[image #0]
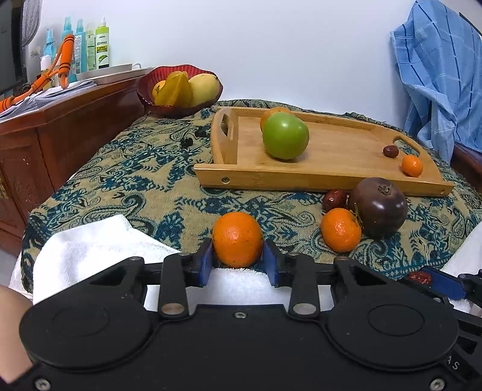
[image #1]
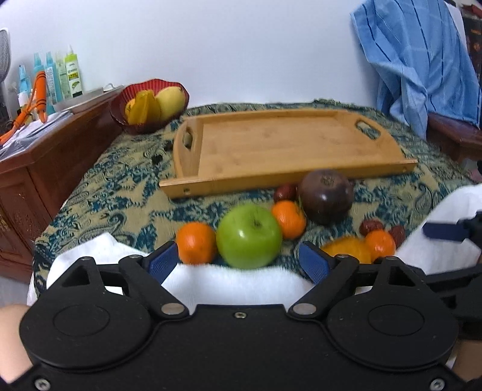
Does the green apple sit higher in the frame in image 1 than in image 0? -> No.
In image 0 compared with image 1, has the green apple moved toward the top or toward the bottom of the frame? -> Toward the top.
